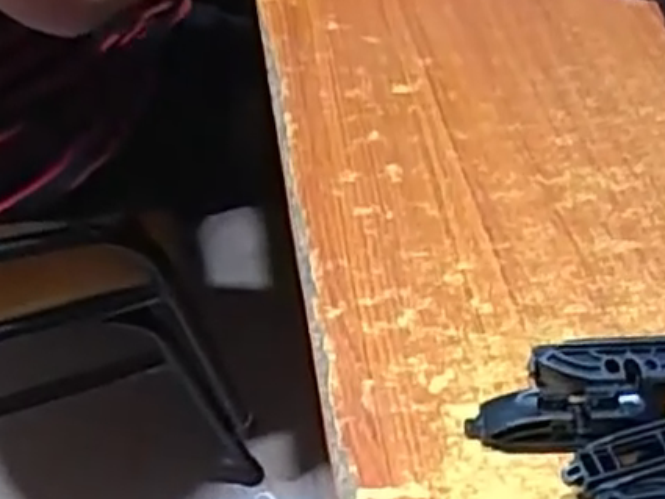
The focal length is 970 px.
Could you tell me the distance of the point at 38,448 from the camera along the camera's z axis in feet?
3.345

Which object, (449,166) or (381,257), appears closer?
(381,257)

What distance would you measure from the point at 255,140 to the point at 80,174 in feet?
0.489

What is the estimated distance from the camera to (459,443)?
37.4 cm

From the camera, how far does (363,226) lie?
46.5 cm

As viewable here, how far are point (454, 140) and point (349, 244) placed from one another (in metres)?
0.096

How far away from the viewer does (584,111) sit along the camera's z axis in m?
0.529

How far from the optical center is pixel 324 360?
1.350ft

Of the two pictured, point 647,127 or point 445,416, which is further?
point 647,127

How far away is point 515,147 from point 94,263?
1.339 feet

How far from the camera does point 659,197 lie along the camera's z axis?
0.471 m

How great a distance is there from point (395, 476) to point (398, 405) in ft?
0.109

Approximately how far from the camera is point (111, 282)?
804 mm

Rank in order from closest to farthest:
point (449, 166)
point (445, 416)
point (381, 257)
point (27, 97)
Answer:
point (445, 416) < point (381, 257) < point (449, 166) < point (27, 97)

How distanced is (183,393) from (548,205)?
0.572 m

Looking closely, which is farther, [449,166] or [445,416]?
[449,166]

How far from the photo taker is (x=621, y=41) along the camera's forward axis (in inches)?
22.77

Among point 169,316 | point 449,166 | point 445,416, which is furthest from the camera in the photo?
point 169,316

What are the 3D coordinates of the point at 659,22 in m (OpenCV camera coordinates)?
(0.208, -0.145, 0.590)

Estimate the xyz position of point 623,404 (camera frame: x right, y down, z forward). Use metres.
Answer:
(0.111, 0.059, 0.360)

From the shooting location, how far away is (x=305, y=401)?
1.130m

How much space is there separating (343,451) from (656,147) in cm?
25.1

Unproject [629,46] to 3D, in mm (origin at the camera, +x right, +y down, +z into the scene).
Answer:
(184, -126, 577)
